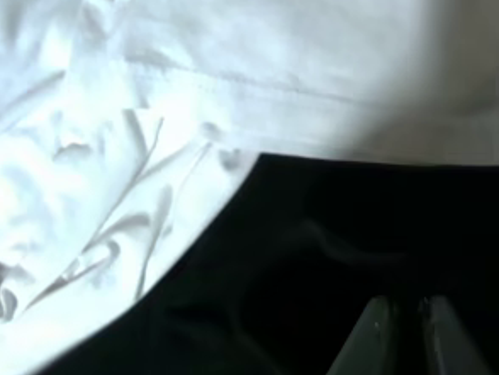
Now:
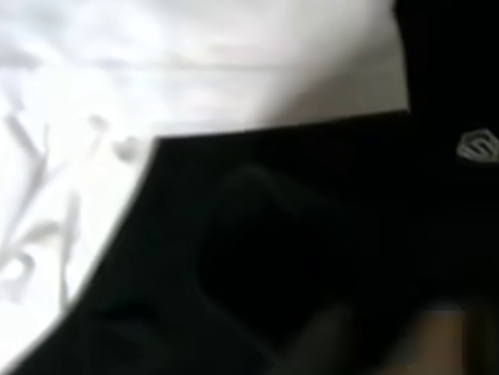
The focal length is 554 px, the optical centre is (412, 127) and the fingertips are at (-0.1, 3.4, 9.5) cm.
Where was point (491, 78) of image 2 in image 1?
out of view
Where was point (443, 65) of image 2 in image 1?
out of view
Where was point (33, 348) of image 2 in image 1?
[96, 332]
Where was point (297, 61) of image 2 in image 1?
[406, 103]
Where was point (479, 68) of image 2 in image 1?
out of view
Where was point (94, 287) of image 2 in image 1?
[169, 281]
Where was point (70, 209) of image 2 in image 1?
[162, 204]
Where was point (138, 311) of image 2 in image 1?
[211, 316]
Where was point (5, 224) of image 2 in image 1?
[103, 210]
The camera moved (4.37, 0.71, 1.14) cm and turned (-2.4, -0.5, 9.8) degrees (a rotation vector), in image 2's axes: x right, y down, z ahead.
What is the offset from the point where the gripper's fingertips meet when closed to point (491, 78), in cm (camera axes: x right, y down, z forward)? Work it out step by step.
In image 1: out of view, so can't triangulate
Depth by eye: about 24.4 cm
Right of the camera = (x - centre x) * depth / focal length = (491 - 412) * 24.4 / 554 = 3.5 cm
Down from the camera = (y - centre y) * depth / focal length = (78 - 127) * 24.4 / 554 = -2.2 cm
Offset = (right, down, depth) - fingertips = (3.5, -2.2, 24.4) - (-0.1, 3.4, 9.5) = (3.6, -5.6, 14.9) cm
Between the fingers? no
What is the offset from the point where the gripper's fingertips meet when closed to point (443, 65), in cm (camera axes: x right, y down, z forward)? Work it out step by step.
In image 1: out of view, so can't triangulate
Depth by eye: about 23.6 cm
Right of the camera = (x - centre x) * depth / focal length = (443 - 412) * 23.6 / 554 = 1.3 cm
Down from the camera = (y - centre y) * depth / focal length = (65 - 127) * 23.6 / 554 = -2.6 cm
Offset = (right, down, depth) - fingertips = (1.3, -2.6, 23.6) - (-0.1, 3.4, 9.5) = (1.4, -6.0, 14.1) cm
Between the fingers? no
